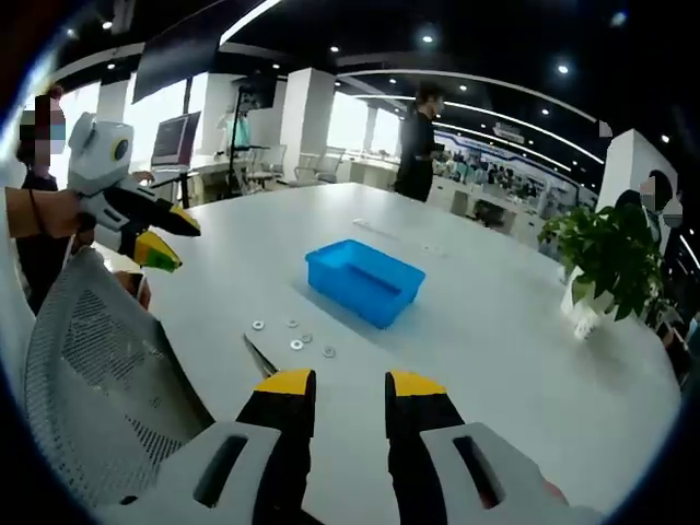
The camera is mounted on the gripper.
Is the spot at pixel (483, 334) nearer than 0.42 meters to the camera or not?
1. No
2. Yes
2
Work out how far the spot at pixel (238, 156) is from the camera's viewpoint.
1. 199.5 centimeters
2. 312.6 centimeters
1
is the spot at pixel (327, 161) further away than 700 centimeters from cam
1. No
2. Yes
1
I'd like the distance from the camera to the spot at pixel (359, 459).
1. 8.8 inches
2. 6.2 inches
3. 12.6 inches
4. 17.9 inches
2
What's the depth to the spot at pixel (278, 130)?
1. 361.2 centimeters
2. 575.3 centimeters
1
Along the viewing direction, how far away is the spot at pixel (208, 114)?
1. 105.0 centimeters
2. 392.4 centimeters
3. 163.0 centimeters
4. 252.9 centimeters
4
